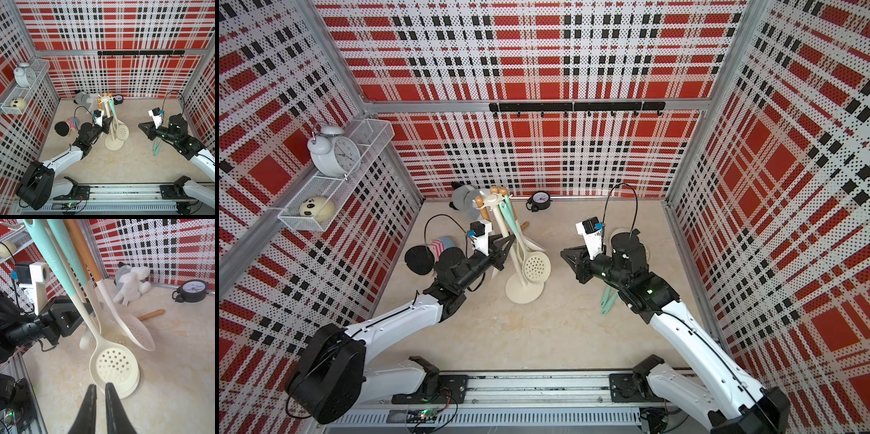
Looking down the gripper's axis, the fingertips are behind the skimmer seen at x=114, y=367 by 5.6 inches.
Horizontally, the skimmer seen at x=114, y=367 is offset from the gripper to the right.
